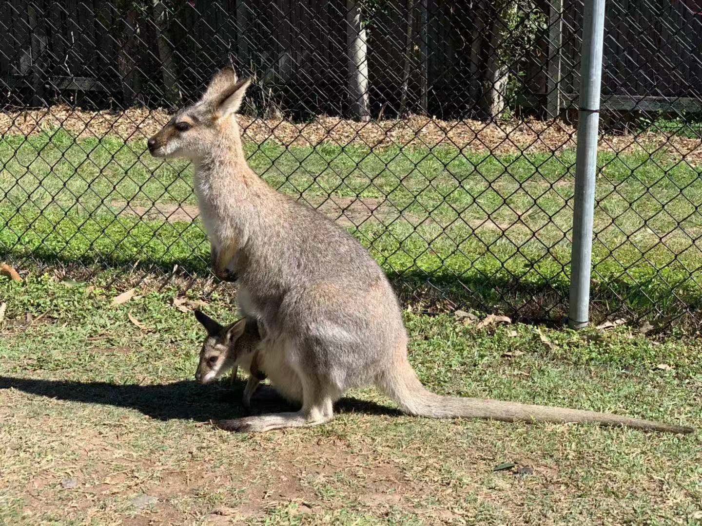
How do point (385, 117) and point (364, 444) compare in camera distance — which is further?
point (385, 117)

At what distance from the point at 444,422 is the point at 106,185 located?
194 inches

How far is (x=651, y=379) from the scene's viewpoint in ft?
12.9

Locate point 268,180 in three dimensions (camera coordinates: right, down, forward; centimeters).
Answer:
(-77, -76, 751)

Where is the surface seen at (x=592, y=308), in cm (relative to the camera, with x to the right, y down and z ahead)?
(137, 26, 456)

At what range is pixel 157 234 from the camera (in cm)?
584

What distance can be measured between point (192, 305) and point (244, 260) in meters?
1.21

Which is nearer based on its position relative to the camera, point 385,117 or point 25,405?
point 25,405

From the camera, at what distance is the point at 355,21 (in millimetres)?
8484

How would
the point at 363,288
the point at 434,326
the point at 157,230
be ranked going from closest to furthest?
1. the point at 363,288
2. the point at 434,326
3. the point at 157,230

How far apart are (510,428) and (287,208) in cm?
143

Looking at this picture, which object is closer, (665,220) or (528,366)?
(528,366)

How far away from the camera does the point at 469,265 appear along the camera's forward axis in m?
5.34

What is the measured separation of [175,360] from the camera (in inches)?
165

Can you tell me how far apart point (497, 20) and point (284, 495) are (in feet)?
15.9

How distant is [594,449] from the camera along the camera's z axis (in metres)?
3.21

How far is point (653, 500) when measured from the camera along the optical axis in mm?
2869

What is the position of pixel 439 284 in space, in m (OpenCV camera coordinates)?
(0.55, 0.13, 5.00)

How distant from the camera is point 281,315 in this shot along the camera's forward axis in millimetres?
3455

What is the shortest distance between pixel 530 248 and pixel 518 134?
3445mm

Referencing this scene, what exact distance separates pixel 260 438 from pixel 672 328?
7.78 feet

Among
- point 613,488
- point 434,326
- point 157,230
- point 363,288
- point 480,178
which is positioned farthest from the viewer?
point 480,178

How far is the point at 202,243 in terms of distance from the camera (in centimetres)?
572
